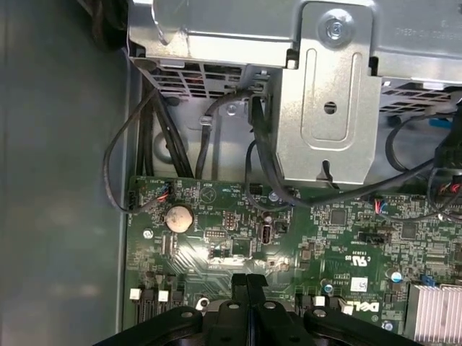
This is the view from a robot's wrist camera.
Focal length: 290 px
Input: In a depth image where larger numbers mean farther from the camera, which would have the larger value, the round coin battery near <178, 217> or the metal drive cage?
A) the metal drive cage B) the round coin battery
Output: B
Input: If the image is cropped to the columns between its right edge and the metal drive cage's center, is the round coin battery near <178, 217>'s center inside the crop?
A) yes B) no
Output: B
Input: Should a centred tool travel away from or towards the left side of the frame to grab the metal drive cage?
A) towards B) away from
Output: B
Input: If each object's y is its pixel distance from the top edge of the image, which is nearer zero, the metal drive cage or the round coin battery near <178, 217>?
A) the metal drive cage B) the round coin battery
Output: A
